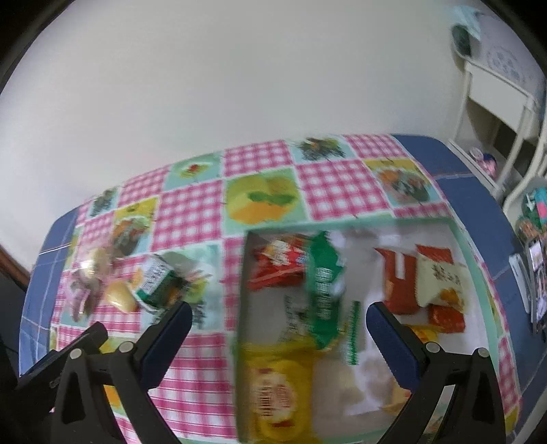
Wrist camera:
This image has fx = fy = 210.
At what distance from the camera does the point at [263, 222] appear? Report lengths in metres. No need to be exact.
0.28
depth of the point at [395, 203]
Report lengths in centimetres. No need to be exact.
28
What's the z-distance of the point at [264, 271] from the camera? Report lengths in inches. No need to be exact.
8
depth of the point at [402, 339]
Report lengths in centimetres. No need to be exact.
7
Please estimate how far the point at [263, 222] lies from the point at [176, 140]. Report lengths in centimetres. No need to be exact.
27
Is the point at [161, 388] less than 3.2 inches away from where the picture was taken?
No
